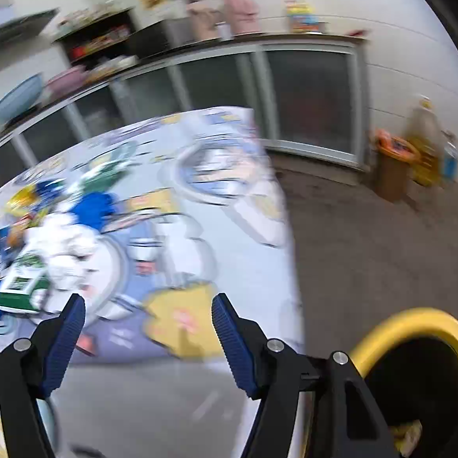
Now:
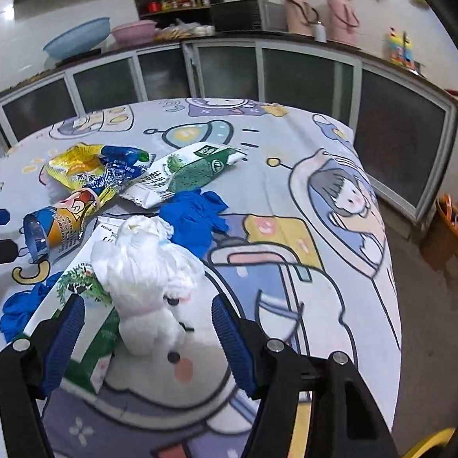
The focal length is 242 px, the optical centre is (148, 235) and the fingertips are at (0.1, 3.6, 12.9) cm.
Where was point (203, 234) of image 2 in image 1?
[95, 216]
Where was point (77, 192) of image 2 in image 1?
[25, 216]
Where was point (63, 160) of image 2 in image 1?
[14, 201]
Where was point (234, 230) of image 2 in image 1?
[121, 210]
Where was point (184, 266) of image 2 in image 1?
[79, 234]
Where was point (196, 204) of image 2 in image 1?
[93, 200]
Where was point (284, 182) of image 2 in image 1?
[164, 169]
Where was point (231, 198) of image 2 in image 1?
[122, 192]
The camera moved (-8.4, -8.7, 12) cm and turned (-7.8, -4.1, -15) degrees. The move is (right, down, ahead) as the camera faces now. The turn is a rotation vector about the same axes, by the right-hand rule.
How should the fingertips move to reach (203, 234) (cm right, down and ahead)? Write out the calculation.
Same point in image 1: (95, 216)
Lens distortion: small
With the camera's turn undone = (95, 216) rotated by (7.8, 4.1, 15) degrees = (123, 172)
Disparity in x = 123 - 203 = -80 px
Pixels from centre = 123 - 148 = -25 px
Depth = (focal length × move right - pixels from centre × move ahead) / disparity = (242 × (-8.4) - (-25) × 12) / (-80) = (-2032.8 - (-300)) / (-80) = -1732.8 / (-80) = 21.7 cm
Right of the camera = (x - centre x) × depth / focal length = (203 - 148) × 21.7 / 242 = 4.9 cm
Down from the camera = (y - centre y) × depth / focal length = (234 - 235) × 21.7 / 242 = -0.1 cm
Offset = (right, down, depth) - fingertips = (4.9, -0.1, 21.7) - (0.1, 3.6, 12.9) = (4.8, -3.7, 8.8) cm
If I closed now, would that point be between the fingertips? no
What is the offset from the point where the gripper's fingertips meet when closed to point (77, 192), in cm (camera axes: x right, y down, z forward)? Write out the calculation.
Same point in image 1: (25, 216)
Lens distortion: too large to triangulate
Depth by eye ≈ 26.0 cm
Right of the camera ≈ -8.0 cm
Down from the camera ≈ -4.8 cm
Offset = (right, down, depth) - fingertips = (-8.0, -4.8, 26.0) - (0.1, 3.6, 12.9) = (-8.1, -8.4, 13.1) cm
If I closed now, would that point be between the fingertips? no
